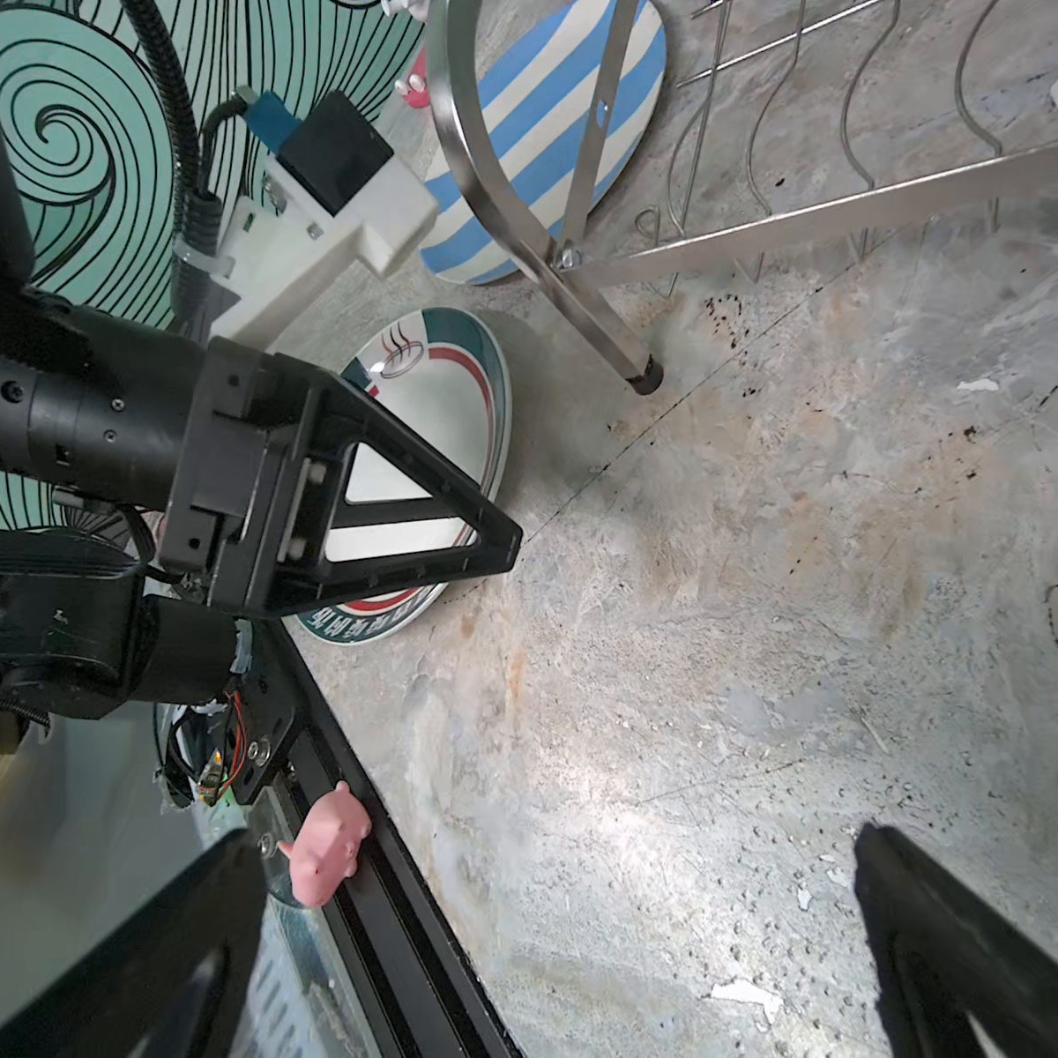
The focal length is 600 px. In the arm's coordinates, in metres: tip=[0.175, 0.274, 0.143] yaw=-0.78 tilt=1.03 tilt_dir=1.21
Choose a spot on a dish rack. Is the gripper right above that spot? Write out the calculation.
Dish rack: pixel (458, 119)
Going straight down, the gripper lands at: (785, 835)
Gap right in the picture ≈ -0.031 m
Gap up in the picture ≈ 0.193 m
Picture right, in the arm's axes = (cos(yaw), sin(yaw)) = (cos(-0.78), sin(-0.78)) = (0.711, -0.703)
Picture up, in the arm's axes = (-sin(yaw), cos(yaw)) = (0.703, 0.711)
Move = gap right · picture right + gap up · picture up = -0.031 · (0.711, -0.703) + 0.193 · (0.703, 0.711) = (0.114, 0.159) m
Target = tip + move = (0.175, 0.274) + (0.114, 0.159) = (0.289, 0.433) m
Length of the move = √(0.114² + 0.159²) = 0.196 m
Lined up (within 0.02 m)? 0.196 ≥ 0.02, so no
